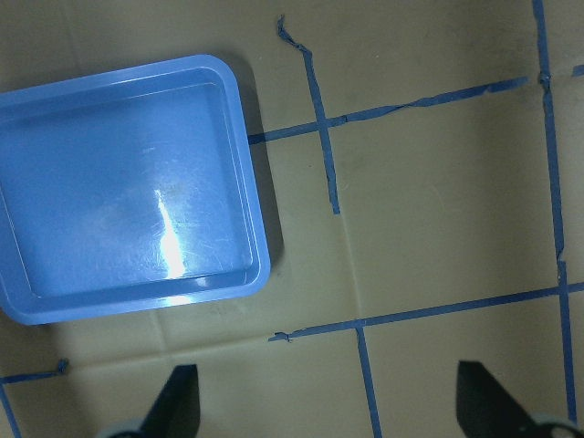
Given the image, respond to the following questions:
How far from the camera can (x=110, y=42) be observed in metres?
0.47

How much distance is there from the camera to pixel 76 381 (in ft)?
1.83

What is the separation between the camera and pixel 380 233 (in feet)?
1.60

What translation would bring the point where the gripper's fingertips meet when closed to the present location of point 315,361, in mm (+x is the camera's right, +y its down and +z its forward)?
(15, 120, 368)

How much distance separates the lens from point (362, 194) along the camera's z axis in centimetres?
48.1

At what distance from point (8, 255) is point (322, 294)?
1.252ft

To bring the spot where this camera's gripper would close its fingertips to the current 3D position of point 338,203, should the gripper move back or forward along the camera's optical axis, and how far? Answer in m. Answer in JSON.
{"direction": "forward", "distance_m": 0.325}

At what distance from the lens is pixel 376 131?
1.529 feet

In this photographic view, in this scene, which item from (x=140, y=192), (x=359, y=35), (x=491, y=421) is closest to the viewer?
(x=491, y=421)

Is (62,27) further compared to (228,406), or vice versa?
(228,406)

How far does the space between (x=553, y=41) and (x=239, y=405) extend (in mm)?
555

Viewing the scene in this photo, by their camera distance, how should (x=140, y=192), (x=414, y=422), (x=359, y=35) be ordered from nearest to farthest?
(x=359, y=35)
(x=140, y=192)
(x=414, y=422)

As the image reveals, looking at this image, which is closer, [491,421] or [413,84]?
[491,421]

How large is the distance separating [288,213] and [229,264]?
95 millimetres

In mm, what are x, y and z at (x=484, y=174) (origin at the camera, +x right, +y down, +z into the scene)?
(211, -49, 468)

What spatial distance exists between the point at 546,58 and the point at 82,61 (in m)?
0.50

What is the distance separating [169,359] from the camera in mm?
542

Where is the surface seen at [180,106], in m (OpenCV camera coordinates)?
(-0.127, -0.126, 0.473)

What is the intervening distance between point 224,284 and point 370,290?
171 mm

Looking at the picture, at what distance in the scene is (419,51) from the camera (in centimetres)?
44.6

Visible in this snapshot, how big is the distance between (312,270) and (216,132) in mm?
194

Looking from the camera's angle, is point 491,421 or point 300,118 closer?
point 491,421

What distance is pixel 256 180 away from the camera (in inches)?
19.13

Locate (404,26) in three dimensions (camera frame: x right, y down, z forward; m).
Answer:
(0.115, -0.201, 0.442)

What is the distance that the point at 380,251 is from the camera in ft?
1.62

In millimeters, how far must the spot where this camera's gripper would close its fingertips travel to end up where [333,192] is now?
336

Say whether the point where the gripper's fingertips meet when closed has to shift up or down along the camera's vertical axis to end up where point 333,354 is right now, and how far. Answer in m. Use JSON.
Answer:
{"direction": "down", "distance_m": 0.110}
